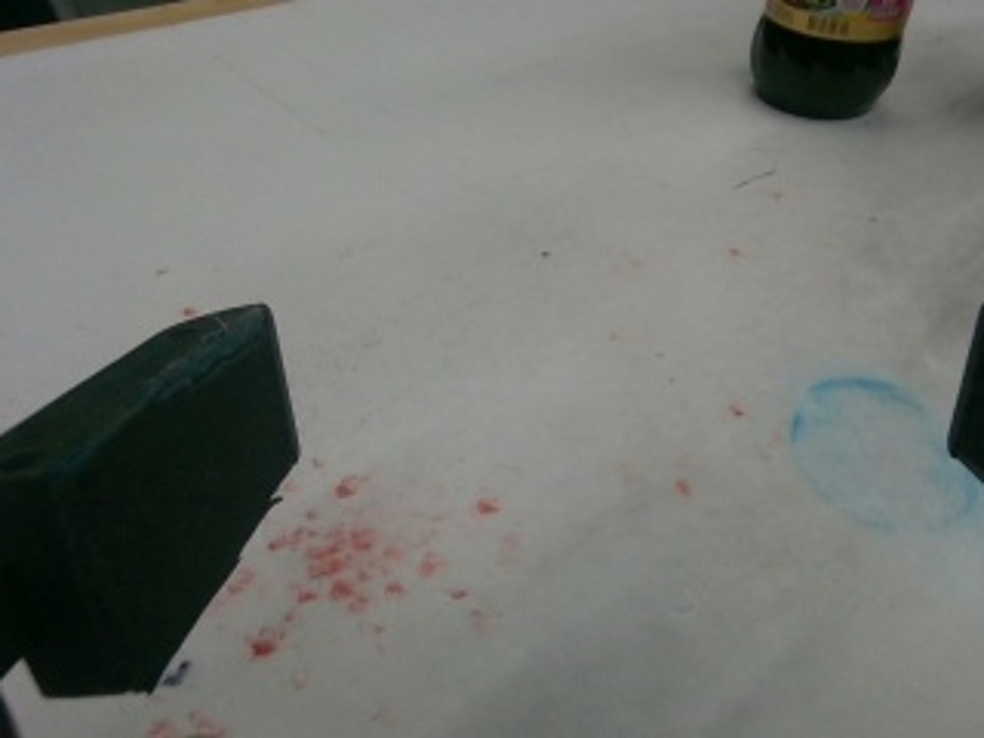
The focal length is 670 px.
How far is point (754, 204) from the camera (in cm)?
24.9
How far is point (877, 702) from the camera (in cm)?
12.7
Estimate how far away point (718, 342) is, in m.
0.195
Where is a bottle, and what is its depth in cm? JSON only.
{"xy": [828, 41], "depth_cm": 27.6}
